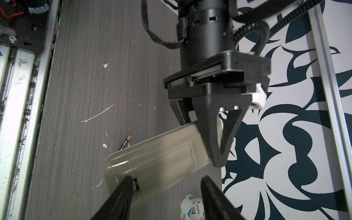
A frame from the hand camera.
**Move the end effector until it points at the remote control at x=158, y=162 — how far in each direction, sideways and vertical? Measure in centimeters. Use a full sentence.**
Getting the TCP in line with the remote control at x=158, y=162 takes 0.7 cm to the left and 0.4 cm up.

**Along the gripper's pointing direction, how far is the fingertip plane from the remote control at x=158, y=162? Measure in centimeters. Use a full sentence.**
Only counting the approach direction, the remote control at x=158, y=162 is forward of the fingertip plane by 1.4 cm.

